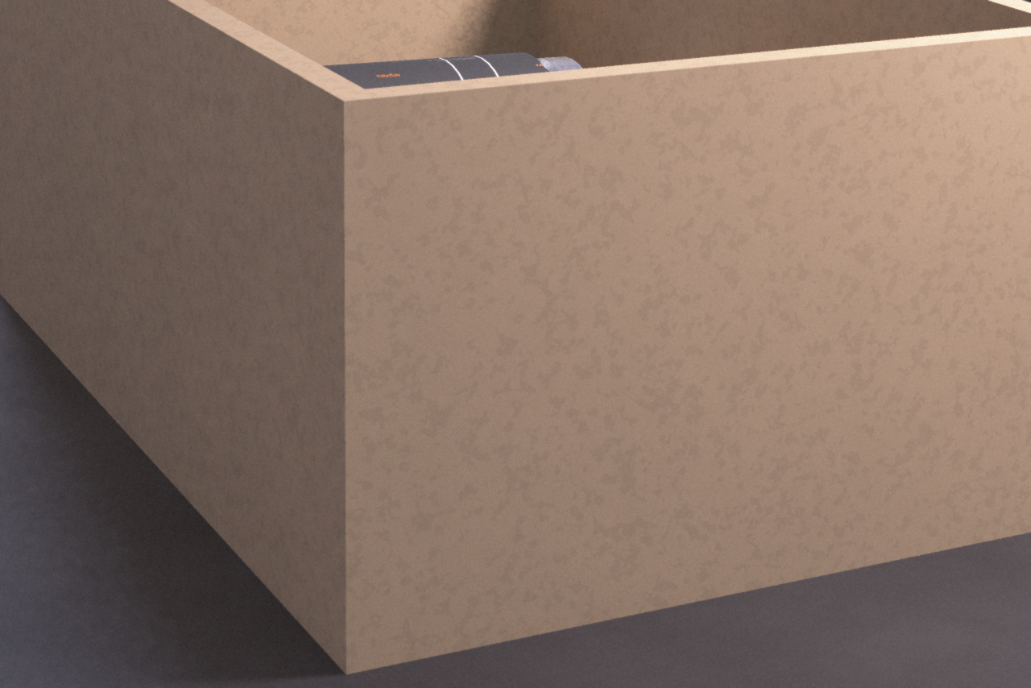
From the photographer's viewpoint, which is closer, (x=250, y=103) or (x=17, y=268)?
(x=250, y=103)

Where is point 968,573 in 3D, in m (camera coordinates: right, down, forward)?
(0.145, 0.074, 0.758)

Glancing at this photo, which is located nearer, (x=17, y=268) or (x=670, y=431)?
(x=670, y=431)

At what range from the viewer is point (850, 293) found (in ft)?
2.376

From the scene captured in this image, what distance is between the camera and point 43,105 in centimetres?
90.0

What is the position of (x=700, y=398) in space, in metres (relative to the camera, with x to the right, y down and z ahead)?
(0.056, 0.016, 0.711)

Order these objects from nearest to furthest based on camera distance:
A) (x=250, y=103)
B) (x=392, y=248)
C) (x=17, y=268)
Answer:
(x=392, y=248)
(x=250, y=103)
(x=17, y=268)

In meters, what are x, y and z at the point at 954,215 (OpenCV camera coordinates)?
(0.136, -0.040, 0.733)

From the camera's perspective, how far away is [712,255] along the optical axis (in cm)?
69.7

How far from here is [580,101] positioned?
66.0 centimetres

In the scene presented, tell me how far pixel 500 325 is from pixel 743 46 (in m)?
0.283

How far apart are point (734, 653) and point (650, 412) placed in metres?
0.076

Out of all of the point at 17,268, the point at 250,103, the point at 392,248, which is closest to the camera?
the point at 392,248

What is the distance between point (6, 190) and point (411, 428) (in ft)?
1.188

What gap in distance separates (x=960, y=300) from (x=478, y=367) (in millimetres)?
169

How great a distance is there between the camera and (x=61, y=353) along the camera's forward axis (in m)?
0.925

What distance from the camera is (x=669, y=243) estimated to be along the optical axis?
689 mm

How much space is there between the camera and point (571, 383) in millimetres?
688

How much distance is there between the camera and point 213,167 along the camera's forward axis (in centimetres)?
73.0

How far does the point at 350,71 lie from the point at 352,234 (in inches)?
9.78

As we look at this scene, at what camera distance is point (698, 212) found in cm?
69.0

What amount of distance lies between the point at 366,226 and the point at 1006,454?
0.250 meters

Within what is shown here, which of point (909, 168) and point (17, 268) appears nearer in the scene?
point (909, 168)
